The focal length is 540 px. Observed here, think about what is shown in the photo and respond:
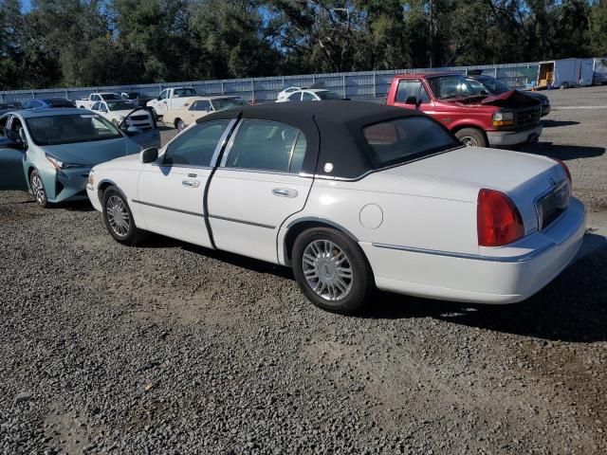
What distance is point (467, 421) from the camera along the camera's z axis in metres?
2.88

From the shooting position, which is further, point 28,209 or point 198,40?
point 198,40

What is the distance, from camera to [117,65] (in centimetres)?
4894

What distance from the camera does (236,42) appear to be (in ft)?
167

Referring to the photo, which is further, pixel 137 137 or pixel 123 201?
pixel 137 137

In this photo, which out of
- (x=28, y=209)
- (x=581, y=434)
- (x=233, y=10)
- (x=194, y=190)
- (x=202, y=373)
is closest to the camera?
(x=581, y=434)

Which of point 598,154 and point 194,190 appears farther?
point 598,154

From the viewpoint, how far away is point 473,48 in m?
55.0

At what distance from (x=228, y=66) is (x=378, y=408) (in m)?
51.3

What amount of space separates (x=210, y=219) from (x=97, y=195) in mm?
2189

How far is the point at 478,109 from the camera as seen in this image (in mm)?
10062

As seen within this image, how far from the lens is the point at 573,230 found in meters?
3.82

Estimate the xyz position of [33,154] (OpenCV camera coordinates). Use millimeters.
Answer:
(-4100, -1102, 8266)

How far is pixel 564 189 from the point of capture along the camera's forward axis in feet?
13.4

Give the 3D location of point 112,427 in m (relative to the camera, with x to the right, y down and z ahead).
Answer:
(-1.05, 1.09, 2.97)

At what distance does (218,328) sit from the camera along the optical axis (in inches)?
160

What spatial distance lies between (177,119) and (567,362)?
19831mm

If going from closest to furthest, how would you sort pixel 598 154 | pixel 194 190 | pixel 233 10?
pixel 194 190 → pixel 598 154 → pixel 233 10

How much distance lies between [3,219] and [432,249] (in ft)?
21.9

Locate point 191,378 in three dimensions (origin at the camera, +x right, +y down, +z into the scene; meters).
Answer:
(-0.71, 0.95, 3.42)

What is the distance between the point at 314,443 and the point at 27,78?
192ft

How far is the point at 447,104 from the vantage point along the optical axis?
34.1 feet

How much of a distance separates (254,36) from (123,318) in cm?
5164
